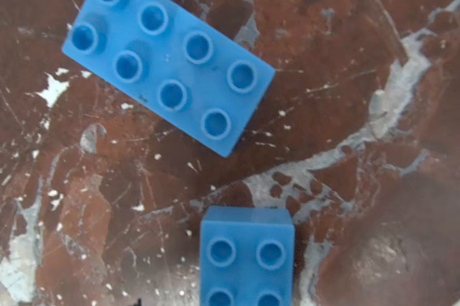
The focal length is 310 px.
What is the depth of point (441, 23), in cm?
11.4
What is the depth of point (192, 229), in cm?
12.4
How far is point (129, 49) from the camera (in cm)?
10.0
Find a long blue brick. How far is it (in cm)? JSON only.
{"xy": [137, 40], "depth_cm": 10.0}
